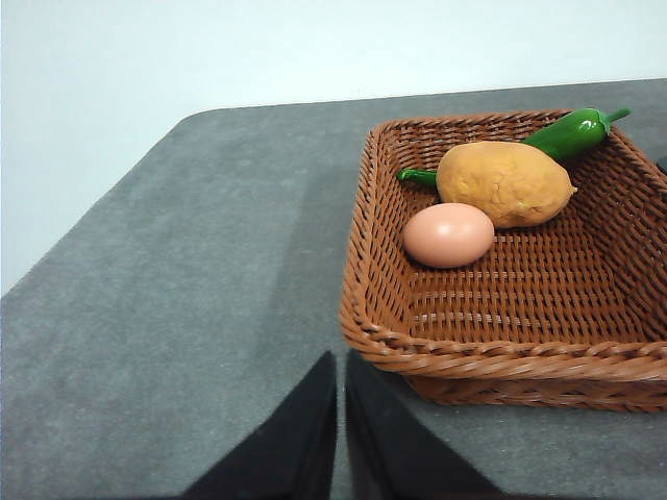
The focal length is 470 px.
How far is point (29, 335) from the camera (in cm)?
31.8
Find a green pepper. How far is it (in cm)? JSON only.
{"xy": [567, 131], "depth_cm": 36.2}
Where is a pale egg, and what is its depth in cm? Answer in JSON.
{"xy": [449, 234], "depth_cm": 30.1}
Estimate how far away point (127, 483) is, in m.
0.23
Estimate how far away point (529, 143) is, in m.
0.38
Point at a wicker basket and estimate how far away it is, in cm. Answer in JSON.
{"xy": [374, 324], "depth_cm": 21.0}
